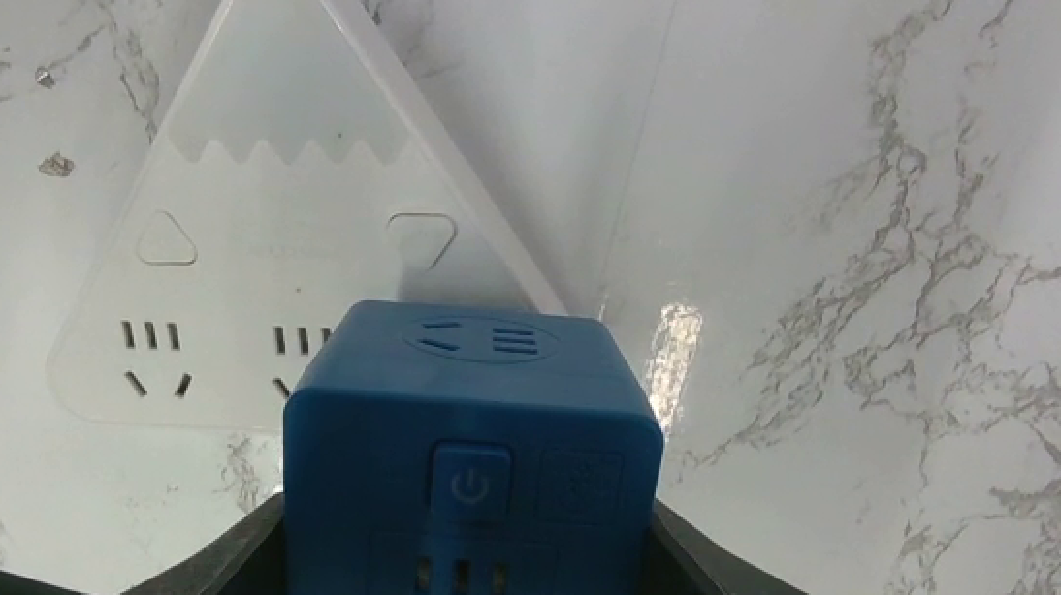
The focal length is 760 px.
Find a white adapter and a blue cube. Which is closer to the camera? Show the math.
White adapter: at (305, 188), depth ≈ 18.2 cm
Blue cube: at (472, 450), depth ≈ 11.5 cm
Comparison: 11.5 < 18.2
Closer to the camera: blue cube
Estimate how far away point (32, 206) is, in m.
0.23
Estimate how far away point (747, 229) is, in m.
0.21
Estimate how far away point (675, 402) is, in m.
0.23
